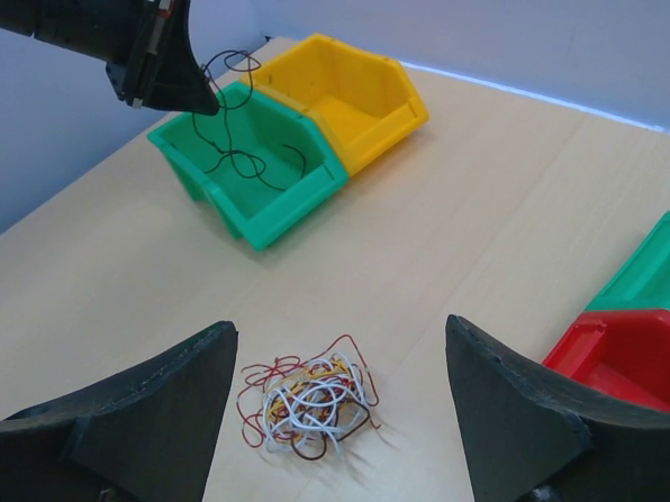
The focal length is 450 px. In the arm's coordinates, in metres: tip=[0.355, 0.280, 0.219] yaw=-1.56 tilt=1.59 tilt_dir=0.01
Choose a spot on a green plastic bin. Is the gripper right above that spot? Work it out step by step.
Green plastic bin: at (264, 131)
Spot straight below the gripper: (399, 489)
Gap right in the picture ≈ -0.122 m
Gap up in the picture ≈ 0.368 m
Picture right, in the arm's axes = (cos(yaw), sin(yaw)) = (cos(-1.56), sin(-1.56)) = (0.011, -1.000)
Picture up, in the arm's axes = (-sin(yaw), cos(yaw)) = (1.000, 0.011)
Move = gap right × picture right + gap up × picture up = -0.122 × (0.011, -1.000) + 0.368 × (1.000, 0.011) = (0.367, 0.126) m
Target = tip + move = (0.355, 0.280) + (0.367, 0.126) = (0.722, 0.406) m
Length of the move = √(0.367² + 0.126²) = 0.388 m
Lined up (within 0.02 m)? 0.388 ≥ 0.02, so no
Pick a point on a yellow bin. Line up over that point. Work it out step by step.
Yellow bin: at (359, 94)
Spot straight below the gripper: (399, 489)
Gap right in the picture ≈ -0.013 m
Gap up in the picture ≈ 0.424 m
Picture right, in the arm's axes = (cos(yaw), sin(yaw)) = (cos(-1.56), sin(-1.56)) = (0.011, -1.000)
Picture up, in the arm's axes = (-sin(yaw), cos(yaw)) = (1.000, 0.011)
Move = gap right × picture right + gap up × picture up = -0.013 × (0.011, -1.000) + 0.424 × (1.000, 0.011) = (0.424, 0.018) m
Target = tip + move = (0.355, 0.280) + (0.424, 0.018) = (0.779, 0.298) m
Length of the move = √(0.424² + 0.018²) = 0.424 m
Lined up already (within 0.02 m)? 0.424 ≥ 0.02, so no
